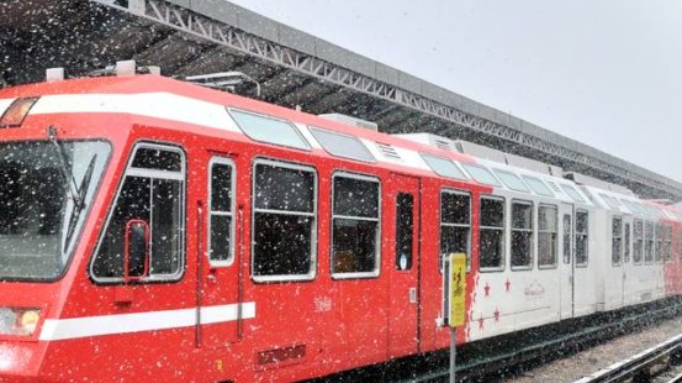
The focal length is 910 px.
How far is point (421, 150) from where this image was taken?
1143 cm

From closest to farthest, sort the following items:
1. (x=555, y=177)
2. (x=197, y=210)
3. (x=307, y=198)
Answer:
1. (x=197, y=210)
2. (x=307, y=198)
3. (x=555, y=177)

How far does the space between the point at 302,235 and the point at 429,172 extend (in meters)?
3.09

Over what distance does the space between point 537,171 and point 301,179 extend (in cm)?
816

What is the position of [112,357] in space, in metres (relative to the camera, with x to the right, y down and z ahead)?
(-1.58, 1.15, 6.24)

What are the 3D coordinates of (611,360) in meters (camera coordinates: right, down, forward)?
(4.50, 2.81, 15.69)

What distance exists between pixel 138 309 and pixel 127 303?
119 mm

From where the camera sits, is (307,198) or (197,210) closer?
(197,210)

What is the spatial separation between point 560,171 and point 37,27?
392 inches

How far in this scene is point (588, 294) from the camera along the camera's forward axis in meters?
17.1

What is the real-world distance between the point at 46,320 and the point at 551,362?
10.8 meters

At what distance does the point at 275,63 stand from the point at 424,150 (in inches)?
194

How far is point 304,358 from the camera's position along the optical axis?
834 centimetres

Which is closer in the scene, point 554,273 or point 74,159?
point 74,159

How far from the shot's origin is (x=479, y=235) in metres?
12.2

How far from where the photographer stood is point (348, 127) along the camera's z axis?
9860 mm

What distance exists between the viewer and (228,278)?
24.2ft

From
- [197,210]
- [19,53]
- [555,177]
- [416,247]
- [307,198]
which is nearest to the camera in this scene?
[197,210]

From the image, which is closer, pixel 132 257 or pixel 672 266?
pixel 132 257

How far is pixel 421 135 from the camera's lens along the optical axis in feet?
40.4

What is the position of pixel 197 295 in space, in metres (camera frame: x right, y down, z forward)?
(-1.10, 0.80, 7.00)

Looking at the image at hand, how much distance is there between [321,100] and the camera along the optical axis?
19.2m

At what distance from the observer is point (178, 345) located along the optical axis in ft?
22.2
